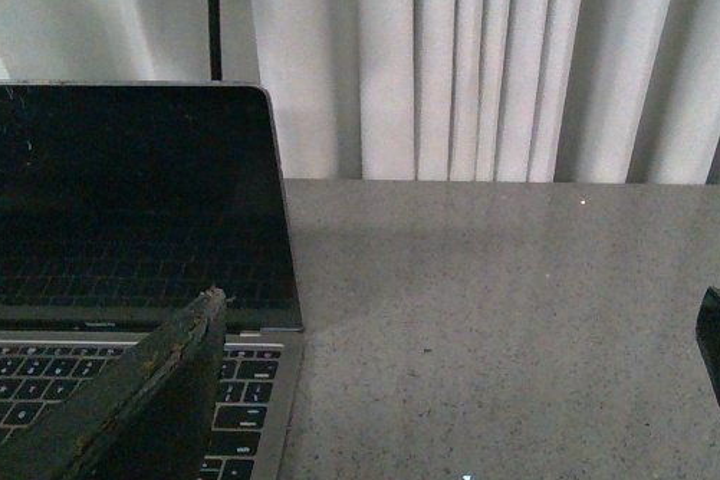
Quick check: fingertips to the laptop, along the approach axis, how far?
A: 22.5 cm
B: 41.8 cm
A: 22.5 cm
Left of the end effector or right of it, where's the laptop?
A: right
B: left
B: left
